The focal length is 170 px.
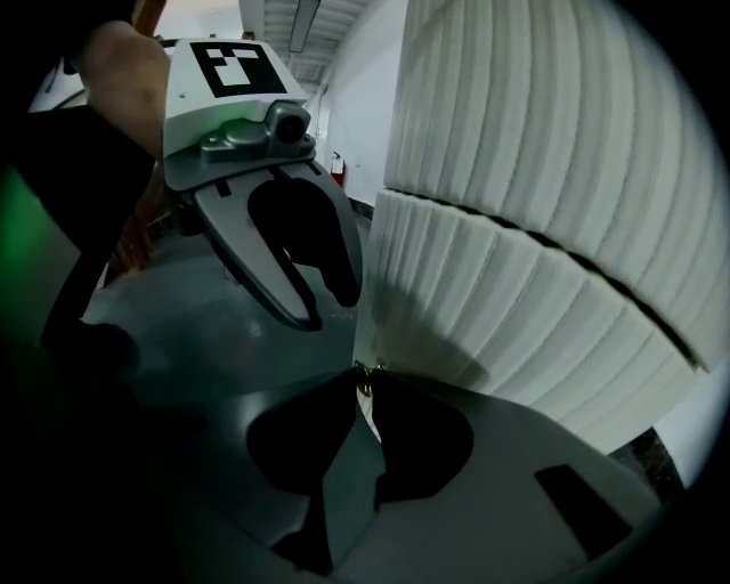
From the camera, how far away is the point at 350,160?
1366mm

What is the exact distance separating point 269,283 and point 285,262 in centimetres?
1.6

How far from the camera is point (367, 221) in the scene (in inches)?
45.69

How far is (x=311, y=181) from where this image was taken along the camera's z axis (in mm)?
117

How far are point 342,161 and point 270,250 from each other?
5.627 ft

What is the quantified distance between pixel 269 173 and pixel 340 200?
0.058 m

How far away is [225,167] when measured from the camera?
0.242 ft

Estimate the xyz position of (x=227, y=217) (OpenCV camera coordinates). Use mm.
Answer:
(-77, -39, 76)

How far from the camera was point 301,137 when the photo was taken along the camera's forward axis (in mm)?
91

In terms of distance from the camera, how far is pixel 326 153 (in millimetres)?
1976

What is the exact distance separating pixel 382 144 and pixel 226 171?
1.226 meters

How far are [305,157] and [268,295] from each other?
0.355ft

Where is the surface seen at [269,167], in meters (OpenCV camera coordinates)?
(-0.066, -0.083, 0.094)

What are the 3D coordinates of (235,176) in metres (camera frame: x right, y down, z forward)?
(-0.081, -0.070, 0.080)

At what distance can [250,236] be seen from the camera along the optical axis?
83 millimetres

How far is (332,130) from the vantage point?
5.526 ft

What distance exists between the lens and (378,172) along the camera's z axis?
1034mm
